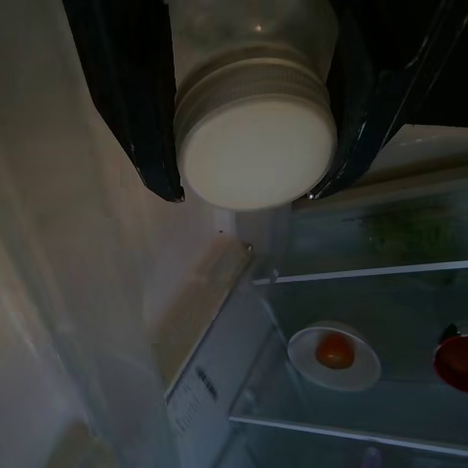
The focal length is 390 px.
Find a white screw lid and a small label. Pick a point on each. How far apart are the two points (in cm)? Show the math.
White screw lid: pixel (253, 147), depth: about 8.0 cm
Small label: pixel (197, 393), depth: about 46.0 cm
Difference across the image: about 20.0 cm
Depth difference = 46.0 - 8.0 = 38.0 cm
Distance = sqrt(difference across the image^2 + depth difference^2) = sqrt(20.0^2 + 38.0^2) = 42.9 cm
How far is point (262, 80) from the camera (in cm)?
7.4
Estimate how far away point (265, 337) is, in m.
0.595
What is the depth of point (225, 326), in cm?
51.0
